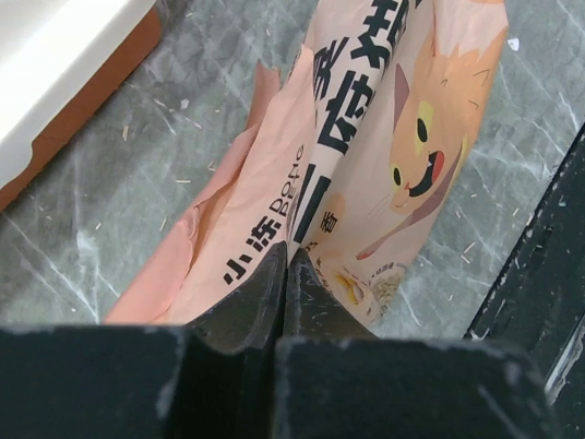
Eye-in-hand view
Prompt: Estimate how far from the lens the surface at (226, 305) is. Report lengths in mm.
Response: 94 mm

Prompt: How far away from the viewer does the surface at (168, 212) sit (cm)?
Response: 30.5 cm

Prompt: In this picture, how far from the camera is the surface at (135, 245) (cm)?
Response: 30.5 cm

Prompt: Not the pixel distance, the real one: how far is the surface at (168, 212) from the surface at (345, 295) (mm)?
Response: 165 mm

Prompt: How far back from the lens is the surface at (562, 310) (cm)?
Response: 29.3 cm

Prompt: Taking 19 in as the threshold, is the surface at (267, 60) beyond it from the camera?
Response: nope

